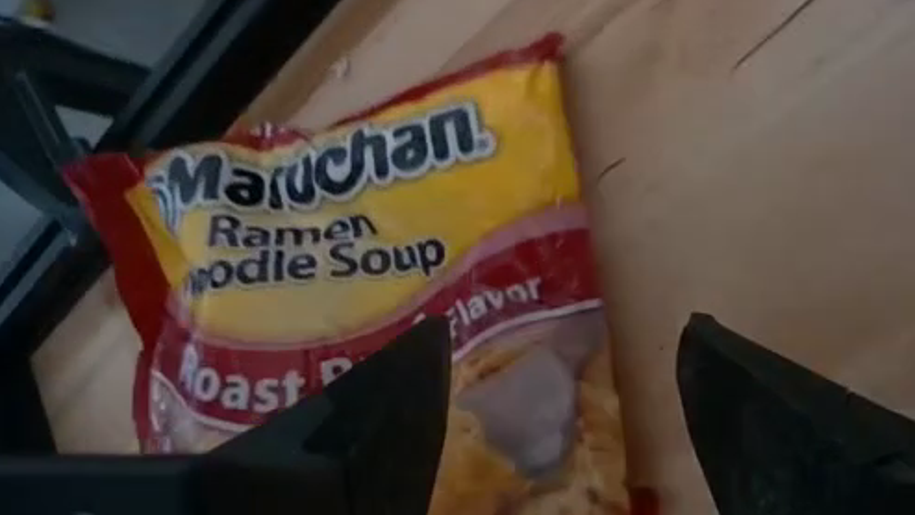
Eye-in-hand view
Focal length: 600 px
### Q: lateral offset of the red-and-yellow Roast Beef Maruchan packet at (299, 238) from the end effector's fingertips. A rough figure will do. Say it as you would aloud.
Six centimetres to the left

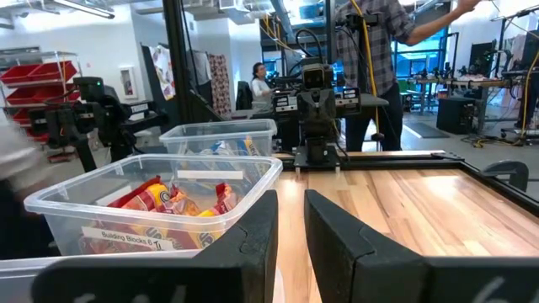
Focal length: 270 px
### Q: lateral offset of the dark red Maruchan packet at (120, 200) from the end effector's fingertips. A rough figure will do. Say it as you would aloud.
Twenty centimetres to the left

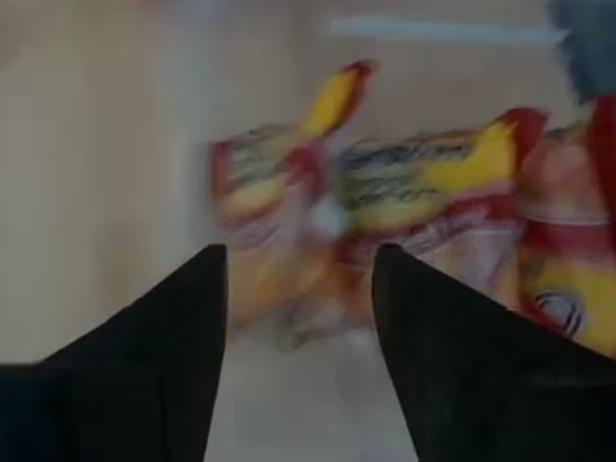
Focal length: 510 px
### Q: lateral offset of the red-and-yellow Roast Beef Maruchan packet at (585, 199) from the end effector's fingertips. A rough figure will do. Say it as you would aloud.
Thirteen centimetres to the right

